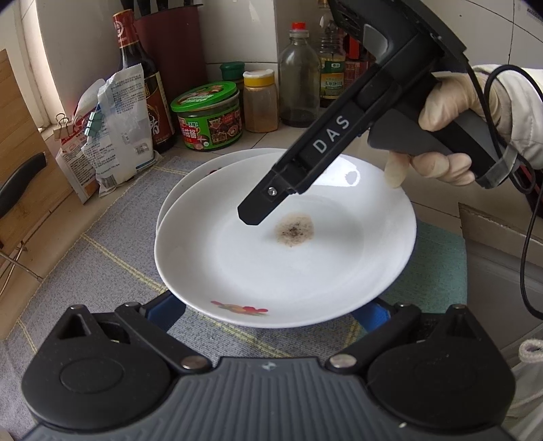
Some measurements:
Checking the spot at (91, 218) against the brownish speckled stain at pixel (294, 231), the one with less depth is the brownish speckled stain at pixel (294, 231).
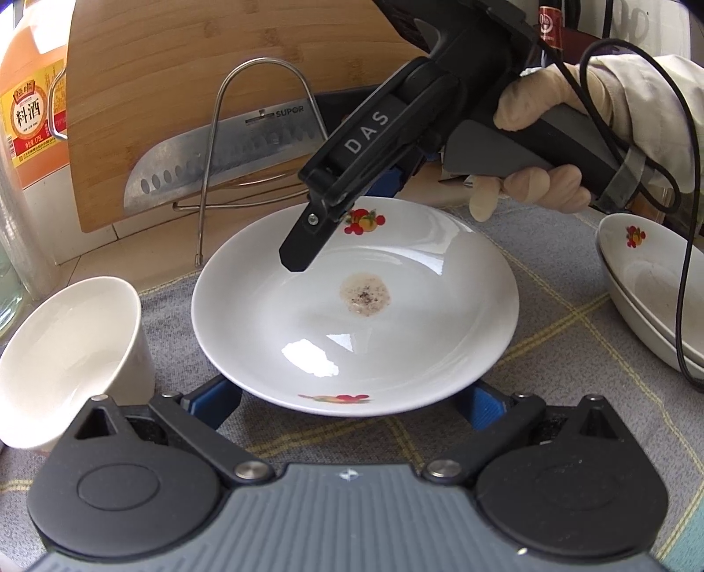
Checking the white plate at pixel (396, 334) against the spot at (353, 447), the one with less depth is the spot at (353, 447).
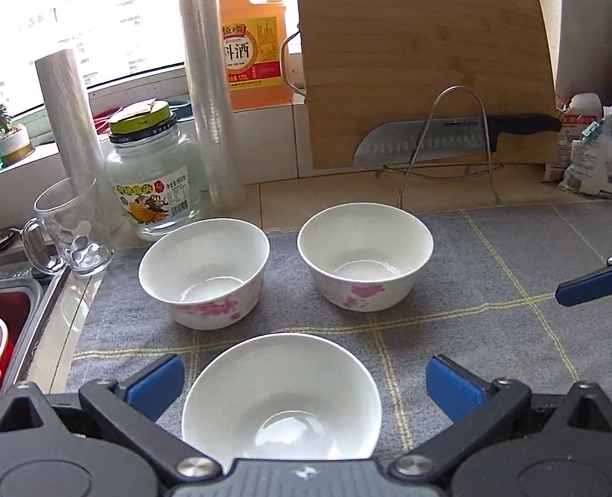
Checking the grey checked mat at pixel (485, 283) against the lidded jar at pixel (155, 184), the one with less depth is the grey checked mat.
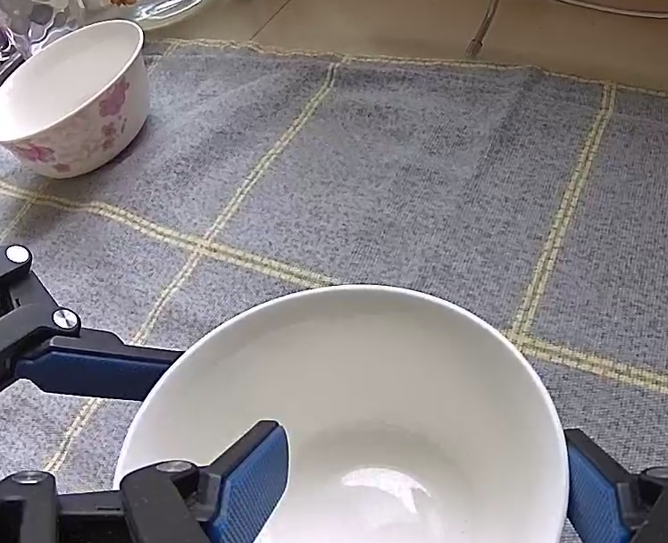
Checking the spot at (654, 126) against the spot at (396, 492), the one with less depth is the spot at (396, 492).
